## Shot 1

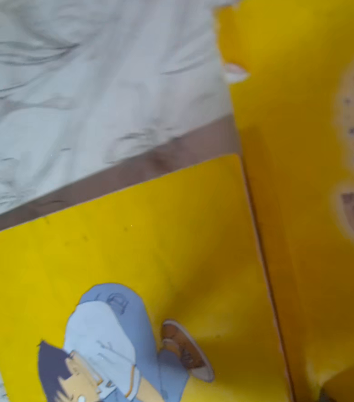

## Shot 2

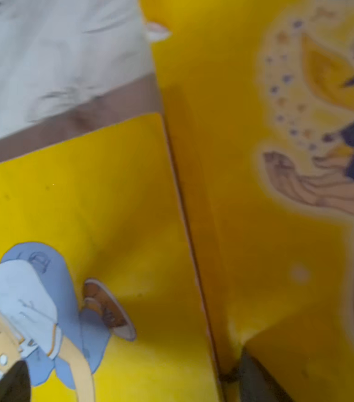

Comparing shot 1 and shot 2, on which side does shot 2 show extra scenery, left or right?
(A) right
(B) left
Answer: A
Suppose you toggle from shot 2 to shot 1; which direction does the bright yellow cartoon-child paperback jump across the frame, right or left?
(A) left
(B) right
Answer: B
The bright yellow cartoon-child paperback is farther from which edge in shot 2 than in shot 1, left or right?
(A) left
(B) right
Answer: B
